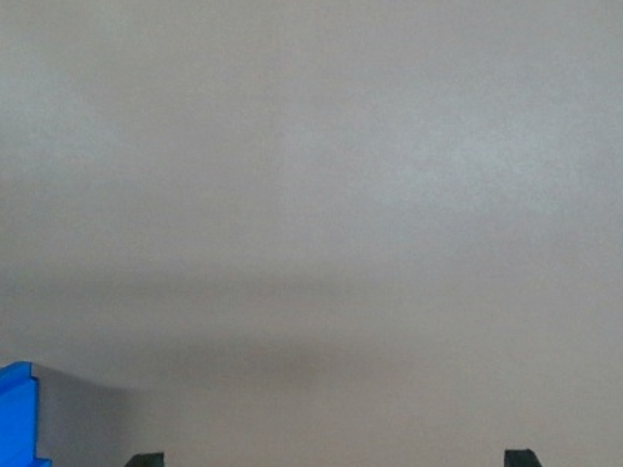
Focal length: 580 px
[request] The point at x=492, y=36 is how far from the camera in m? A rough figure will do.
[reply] 0.62
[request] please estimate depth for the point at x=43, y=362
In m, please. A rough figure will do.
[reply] 0.71
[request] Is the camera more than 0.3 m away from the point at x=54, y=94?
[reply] Yes.
